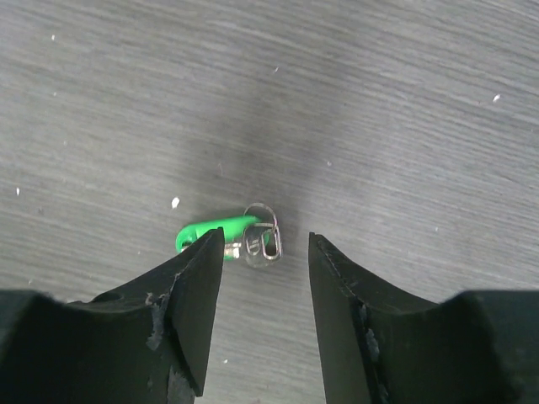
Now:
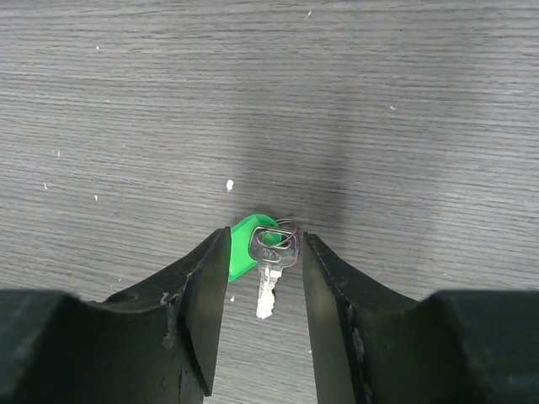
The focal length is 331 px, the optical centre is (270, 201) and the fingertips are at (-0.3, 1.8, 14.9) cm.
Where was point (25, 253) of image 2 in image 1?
out of view
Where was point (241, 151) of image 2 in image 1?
[192, 174]
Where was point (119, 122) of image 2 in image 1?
[64, 119]
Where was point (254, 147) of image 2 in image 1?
[206, 173]
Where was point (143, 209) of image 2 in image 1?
[75, 211]
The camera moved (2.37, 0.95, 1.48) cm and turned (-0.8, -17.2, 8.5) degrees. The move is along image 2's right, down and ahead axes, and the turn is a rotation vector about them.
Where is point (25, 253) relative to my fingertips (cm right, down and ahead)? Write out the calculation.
Same point in image 1: out of view, so can't triangulate
Depth ~ 20.4 cm
Right of the camera ~ -15.3 cm
Down from the camera ~ 3.3 cm
From the fingertips = (right, down, depth) - fingertips = (-15.3, 3.3, 20.4) - (-0.3, 1.8, 14.9) = (-15.0, 1.5, 5.5) cm
Would closing now pinch that exact spot? no
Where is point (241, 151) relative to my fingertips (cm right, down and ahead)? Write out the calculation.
Same point in image 1: (192, 174)
Lens distortion: small
Without the rotation = (192, 174) rotated by (0.8, 17.2, -8.5) degrees = (289, 174)
Shift in x = 289 - 241 = 48 px
Pixels from centre = 289 - 270 = 19 px
Depth = (focal length * move right - pixels from centre * move ahead) / shift = (331 * 2.37 - 19 * 1.48) / 48 = (784.47 - 28.12) / 48 = 756.35 / 48 = 15.8 cm
Right of the camera = (x - centre x) * depth / focal length = (241 - 270) * 15.8 / 331 = -1.4 cm
Down from the camera = (y - centre y) * depth / focal length = (151 - 201) * 15.8 / 331 = -2.4 cm
From the fingertips = (right, down, depth) - fingertips = (-1.4, -2.4, 15.8) - (-0.3, 1.8, 14.9) = (-1.1, -4.2, 0.9) cm
Would closing now pinch that exact spot? no
